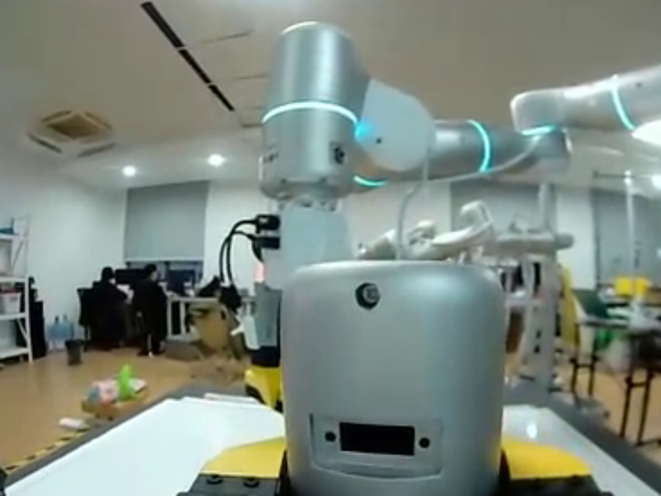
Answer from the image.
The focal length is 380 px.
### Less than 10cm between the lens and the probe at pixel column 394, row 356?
yes

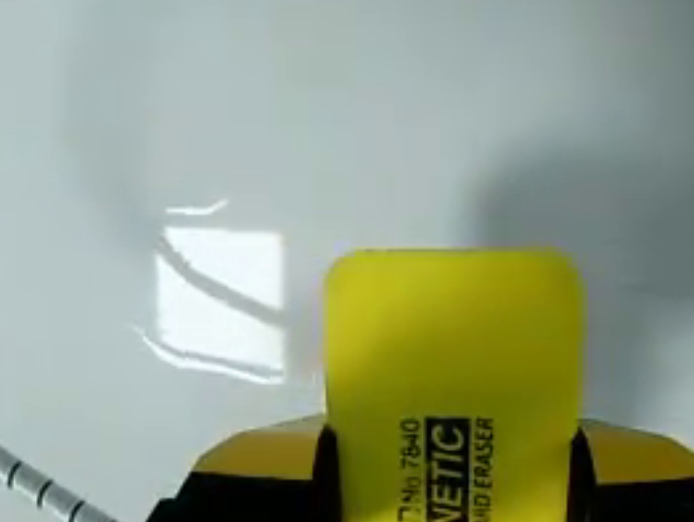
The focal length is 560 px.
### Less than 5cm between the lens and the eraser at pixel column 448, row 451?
no

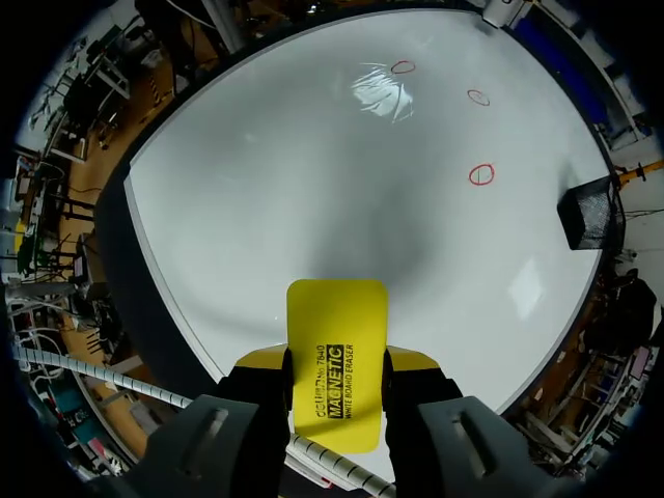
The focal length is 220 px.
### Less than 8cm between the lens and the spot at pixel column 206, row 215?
no

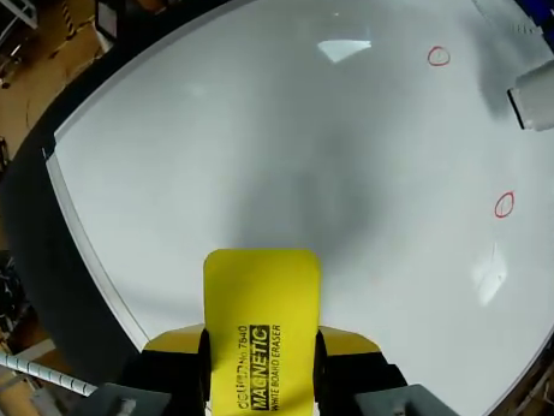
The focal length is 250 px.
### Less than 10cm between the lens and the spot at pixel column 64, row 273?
no

